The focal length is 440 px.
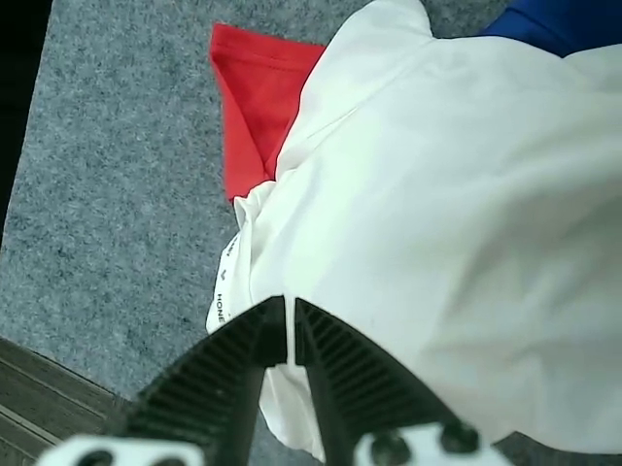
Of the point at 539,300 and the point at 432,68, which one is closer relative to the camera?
the point at 539,300

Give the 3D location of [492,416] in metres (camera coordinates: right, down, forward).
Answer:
(0.072, 0.072, 0.174)

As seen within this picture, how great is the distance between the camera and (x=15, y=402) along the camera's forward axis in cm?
129.1

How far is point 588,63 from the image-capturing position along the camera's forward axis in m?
0.170

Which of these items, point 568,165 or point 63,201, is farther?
point 63,201

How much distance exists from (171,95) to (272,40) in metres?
0.075

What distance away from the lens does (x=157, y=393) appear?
0.090m

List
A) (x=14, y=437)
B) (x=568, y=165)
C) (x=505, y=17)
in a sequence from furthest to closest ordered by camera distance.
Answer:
(x=14, y=437), (x=505, y=17), (x=568, y=165)

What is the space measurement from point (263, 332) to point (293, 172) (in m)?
0.115

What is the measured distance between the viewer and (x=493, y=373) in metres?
0.165

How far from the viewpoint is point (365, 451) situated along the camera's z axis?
76 millimetres

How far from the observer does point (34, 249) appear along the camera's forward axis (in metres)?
0.321

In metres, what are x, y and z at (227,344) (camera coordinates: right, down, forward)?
(-0.020, 0.027, 0.107)

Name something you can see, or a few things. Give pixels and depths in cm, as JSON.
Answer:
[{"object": "red shirt", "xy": [258, 108], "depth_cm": 25.8}, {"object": "white shirt", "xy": [437, 215], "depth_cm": 16.2}]

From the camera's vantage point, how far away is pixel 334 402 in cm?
9.0

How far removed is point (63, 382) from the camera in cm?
123.9

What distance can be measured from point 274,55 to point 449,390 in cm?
19.9
